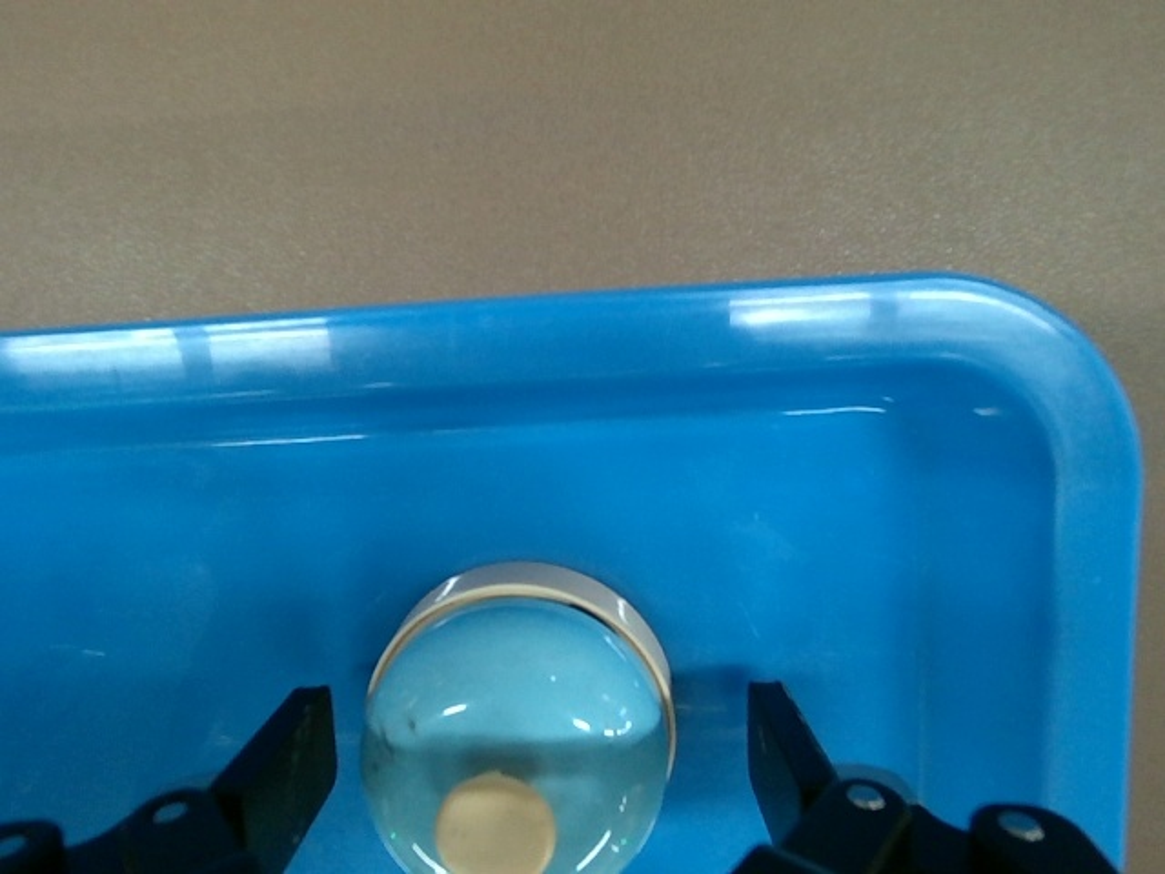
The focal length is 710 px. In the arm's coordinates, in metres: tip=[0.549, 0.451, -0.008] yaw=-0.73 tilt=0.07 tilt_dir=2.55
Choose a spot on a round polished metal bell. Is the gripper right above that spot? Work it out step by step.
Round polished metal bell: at (519, 718)
Where the gripper would land: (540, 696)
Error right in the image ≈ 0.002 m
Error up in the image ≈ 0.018 m (measured parallel to the ground, though from here the point appears below the landing spot)
Image right, in the arm's axes = (cos(yaw), sin(yaw)) = (cos(-0.73), sin(-0.73)) = (0.745, -0.667)
Image up, in the arm's axes = (-sin(yaw), cos(yaw)) = (0.667, 0.745)
Move = error right × image right + error up × image up = 0.002 × (0.745, -0.667) + 0.018 × (0.667, 0.745) = (0.013, 0.012) m
Target = tip + move = (0.549, 0.451) + (0.013, 0.012) = (0.562, 0.463) m
Distance to move = √(0.013² + 0.012²) = 0.018 m
Lined up (within 0.02 m)? 0.018 < 0.02, so yes
